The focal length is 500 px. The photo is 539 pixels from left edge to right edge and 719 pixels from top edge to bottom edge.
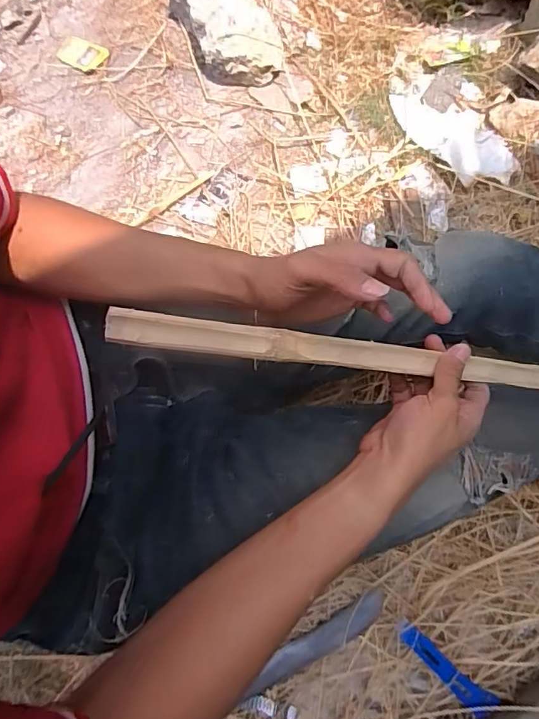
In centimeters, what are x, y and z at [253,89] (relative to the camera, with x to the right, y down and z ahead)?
(-3.0, -56.6, 98.0)

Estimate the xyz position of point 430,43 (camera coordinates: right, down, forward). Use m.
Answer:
(0.338, -0.663, 0.940)

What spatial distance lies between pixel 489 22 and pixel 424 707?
1.18 m

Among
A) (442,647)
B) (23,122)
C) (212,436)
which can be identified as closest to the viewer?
(212,436)

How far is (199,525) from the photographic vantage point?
469mm

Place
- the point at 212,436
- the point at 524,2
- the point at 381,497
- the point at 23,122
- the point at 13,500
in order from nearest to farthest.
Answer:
the point at 13,500 → the point at 381,497 → the point at 212,436 → the point at 524,2 → the point at 23,122

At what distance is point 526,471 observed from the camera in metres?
0.52

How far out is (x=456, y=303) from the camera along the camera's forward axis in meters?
0.52

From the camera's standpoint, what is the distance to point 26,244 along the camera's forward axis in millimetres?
418

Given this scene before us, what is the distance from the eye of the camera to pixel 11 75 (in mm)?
1035

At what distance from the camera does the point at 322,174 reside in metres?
0.92

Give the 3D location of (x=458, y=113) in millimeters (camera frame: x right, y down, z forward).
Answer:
(372, -487, 892)

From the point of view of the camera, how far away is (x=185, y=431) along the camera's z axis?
0.50 metres

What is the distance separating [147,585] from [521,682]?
1.775 feet

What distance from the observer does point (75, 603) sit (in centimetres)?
47.1

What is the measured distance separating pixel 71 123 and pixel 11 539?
3.059 feet

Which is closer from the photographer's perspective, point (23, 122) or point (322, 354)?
point (322, 354)

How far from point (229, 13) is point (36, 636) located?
1.02 metres

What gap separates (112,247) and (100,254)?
1.2 centimetres

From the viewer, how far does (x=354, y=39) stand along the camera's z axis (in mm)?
965

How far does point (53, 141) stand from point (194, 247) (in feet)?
2.56

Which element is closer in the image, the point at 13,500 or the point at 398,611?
the point at 13,500

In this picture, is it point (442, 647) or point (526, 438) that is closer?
point (526, 438)
